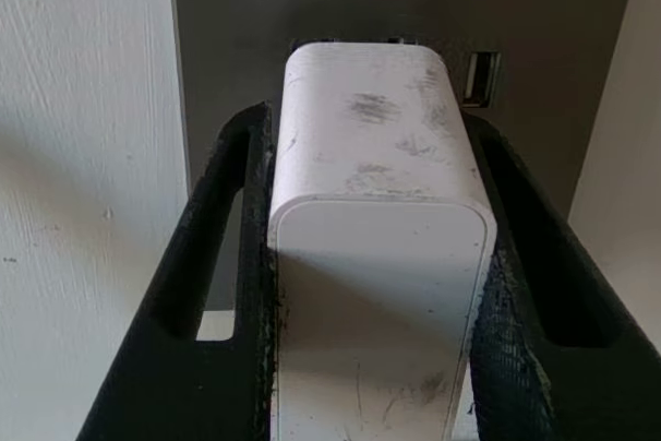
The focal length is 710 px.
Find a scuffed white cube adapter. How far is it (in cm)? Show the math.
Pixel: (383, 229)
Edges: (274, 251), (490, 255)
Span in pixels = √((490 - 274)² + (255 - 251)²) = 216 px
Real span ≈ 2.8 cm
Depth = focal length × real span / span in pixels = 710 × 2.8 / 216 = 9.2 cm
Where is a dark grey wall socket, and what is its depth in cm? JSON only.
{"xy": [509, 0], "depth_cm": 13.3}
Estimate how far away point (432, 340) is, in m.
0.10
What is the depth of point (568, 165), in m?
0.15
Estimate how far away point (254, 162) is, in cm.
11.0
